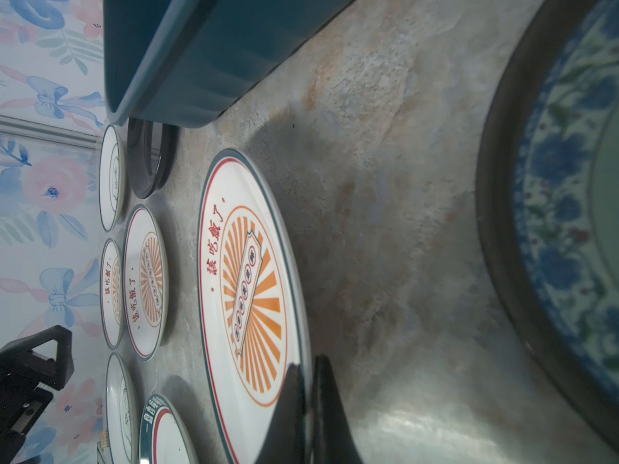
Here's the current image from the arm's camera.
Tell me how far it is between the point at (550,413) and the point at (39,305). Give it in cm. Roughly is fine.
Estimated: 88 cm.
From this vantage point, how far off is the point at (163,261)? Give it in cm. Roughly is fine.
I'd estimate 29 cm.
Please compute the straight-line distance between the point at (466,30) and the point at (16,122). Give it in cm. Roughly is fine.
Just about 92 cm.
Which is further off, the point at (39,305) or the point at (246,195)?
The point at (39,305), it's more distant.
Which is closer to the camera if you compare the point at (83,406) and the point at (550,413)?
The nearer one is the point at (550,413).
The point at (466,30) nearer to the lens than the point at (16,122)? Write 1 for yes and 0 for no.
1
